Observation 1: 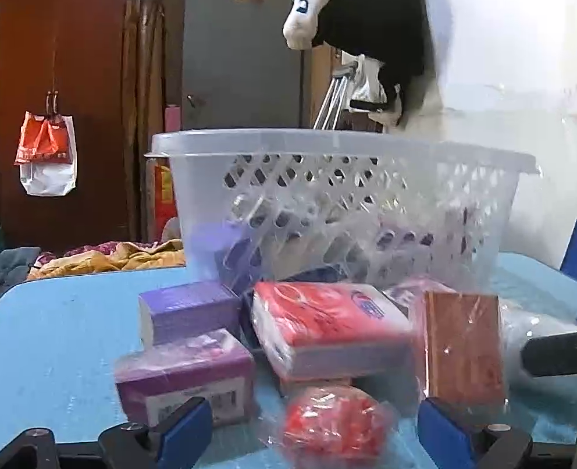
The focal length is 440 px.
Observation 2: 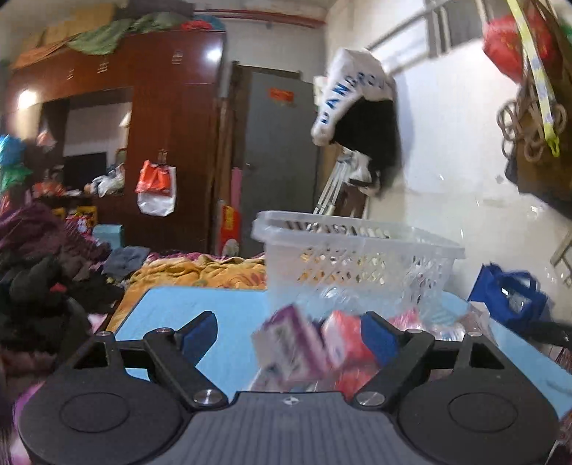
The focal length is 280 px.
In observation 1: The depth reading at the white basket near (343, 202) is 27.9 cm.
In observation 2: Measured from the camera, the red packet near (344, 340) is 22.1 cm away.
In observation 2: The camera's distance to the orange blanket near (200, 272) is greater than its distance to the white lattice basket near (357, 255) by 86.4 cm.
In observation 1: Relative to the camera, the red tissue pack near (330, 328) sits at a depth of 19.3 cm.
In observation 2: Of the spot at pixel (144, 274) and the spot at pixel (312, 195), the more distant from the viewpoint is the spot at pixel (312, 195).
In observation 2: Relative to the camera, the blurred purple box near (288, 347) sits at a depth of 19.9 cm.
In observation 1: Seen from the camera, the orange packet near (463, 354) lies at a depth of 17.7 cm.
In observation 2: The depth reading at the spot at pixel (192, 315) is 33.9 cm.
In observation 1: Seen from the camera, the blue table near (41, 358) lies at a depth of 24.0 cm.
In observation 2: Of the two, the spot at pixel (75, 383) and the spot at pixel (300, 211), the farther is the spot at pixel (300, 211).
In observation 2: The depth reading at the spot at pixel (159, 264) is 113.3 cm.
